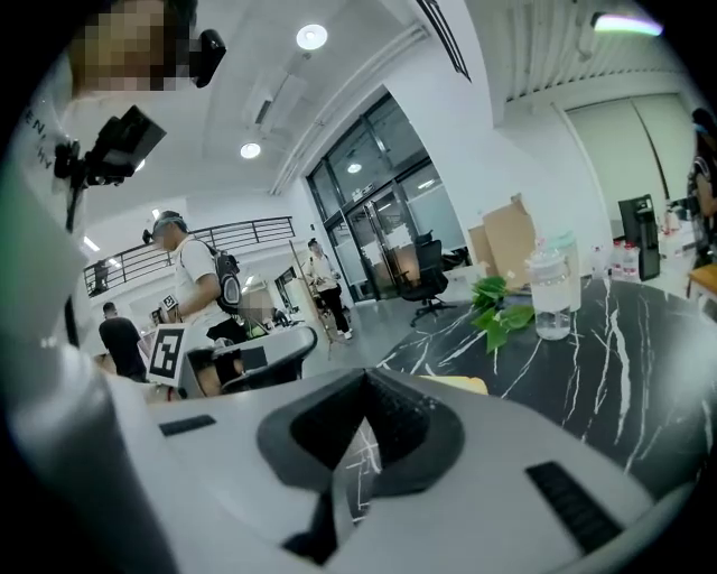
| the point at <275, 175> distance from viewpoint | 461 cm |
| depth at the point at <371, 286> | 438 cm |
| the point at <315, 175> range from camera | 460 cm |
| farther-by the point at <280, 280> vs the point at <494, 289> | 412 cm |
